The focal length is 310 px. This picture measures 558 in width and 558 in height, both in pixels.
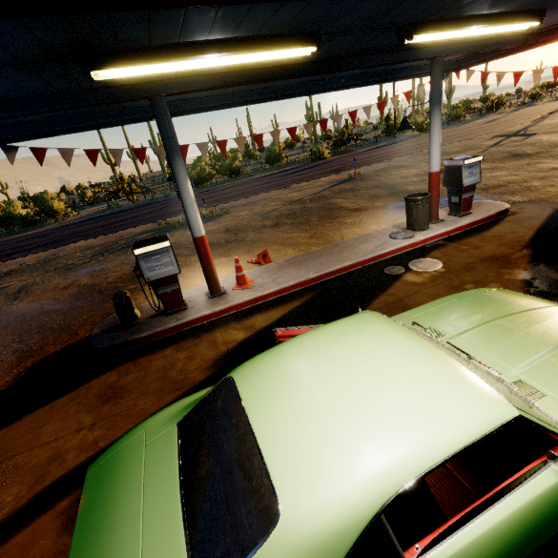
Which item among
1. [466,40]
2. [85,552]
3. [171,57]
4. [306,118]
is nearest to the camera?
[85,552]

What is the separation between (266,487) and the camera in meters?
1.68

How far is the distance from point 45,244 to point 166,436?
17.6m

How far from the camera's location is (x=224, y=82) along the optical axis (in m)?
5.45

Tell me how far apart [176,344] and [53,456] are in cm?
225

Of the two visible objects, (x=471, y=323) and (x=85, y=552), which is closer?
(x=85, y=552)

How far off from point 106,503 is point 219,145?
25.2 feet

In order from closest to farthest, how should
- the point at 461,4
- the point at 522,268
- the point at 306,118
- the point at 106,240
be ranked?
1. the point at 461,4
2. the point at 522,268
3. the point at 106,240
4. the point at 306,118

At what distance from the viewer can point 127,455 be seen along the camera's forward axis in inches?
98.1

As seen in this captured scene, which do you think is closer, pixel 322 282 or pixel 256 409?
pixel 256 409

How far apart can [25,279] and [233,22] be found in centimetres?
1204

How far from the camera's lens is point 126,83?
16.0 feet

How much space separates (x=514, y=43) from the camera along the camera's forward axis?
7403 mm

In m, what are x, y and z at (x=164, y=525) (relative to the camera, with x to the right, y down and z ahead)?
(-0.70, 1.52, 1.91)

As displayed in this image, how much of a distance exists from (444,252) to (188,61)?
20.9ft

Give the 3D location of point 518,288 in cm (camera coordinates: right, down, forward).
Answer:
(417, 16, 526)

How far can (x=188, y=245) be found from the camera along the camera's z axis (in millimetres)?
11120

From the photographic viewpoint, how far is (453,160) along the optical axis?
315 inches

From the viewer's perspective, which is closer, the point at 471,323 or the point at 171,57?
the point at 471,323

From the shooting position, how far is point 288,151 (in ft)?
155

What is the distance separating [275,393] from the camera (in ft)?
7.19

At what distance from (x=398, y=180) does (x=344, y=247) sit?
8050mm

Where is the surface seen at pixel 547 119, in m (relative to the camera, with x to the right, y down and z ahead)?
(20.38, -12.06, 22.74)
